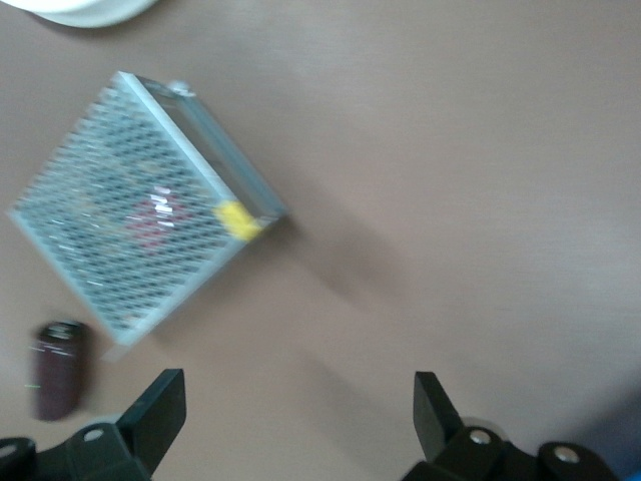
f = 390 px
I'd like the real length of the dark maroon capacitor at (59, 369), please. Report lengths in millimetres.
It comes to about 65 mm.
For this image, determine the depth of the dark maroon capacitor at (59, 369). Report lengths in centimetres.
Somewhere near 25.2 cm.
